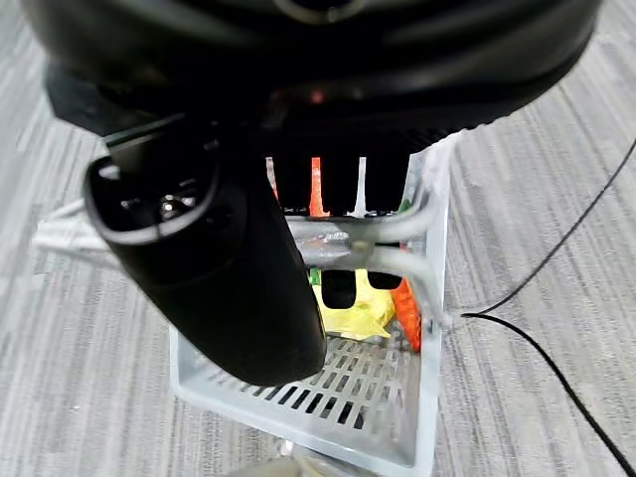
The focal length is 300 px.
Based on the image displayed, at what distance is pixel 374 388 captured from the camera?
1.227 ft

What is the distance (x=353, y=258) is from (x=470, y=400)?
563 mm

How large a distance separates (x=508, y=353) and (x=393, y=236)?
0.58 metres

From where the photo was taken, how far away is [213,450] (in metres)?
0.56

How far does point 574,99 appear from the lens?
2.449 ft

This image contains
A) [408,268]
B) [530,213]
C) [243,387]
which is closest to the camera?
[408,268]

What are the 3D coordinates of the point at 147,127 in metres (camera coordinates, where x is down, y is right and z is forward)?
(-0.021, -0.030, 0.053)

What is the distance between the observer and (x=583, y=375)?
1.692 ft

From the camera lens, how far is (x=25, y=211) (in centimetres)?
91.4

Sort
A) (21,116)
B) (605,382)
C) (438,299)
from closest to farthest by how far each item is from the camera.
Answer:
(438,299) → (605,382) → (21,116)

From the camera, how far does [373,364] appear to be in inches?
16.81

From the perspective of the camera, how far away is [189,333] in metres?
0.07

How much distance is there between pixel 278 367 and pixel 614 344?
718 mm

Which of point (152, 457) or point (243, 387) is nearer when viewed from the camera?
point (243, 387)

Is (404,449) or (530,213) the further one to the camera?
(530,213)

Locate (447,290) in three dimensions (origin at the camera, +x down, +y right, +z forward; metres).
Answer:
(0.086, 0.267, 0.607)

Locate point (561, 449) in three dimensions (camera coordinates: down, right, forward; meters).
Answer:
(0.328, 0.401, 0.479)

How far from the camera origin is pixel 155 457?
1.862 ft

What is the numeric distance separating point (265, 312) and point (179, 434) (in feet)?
2.19

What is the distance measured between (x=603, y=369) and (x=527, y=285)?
0.587 feet

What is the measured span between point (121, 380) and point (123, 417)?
0.250 ft

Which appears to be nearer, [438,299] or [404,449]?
[438,299]

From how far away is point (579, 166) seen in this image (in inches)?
26.38
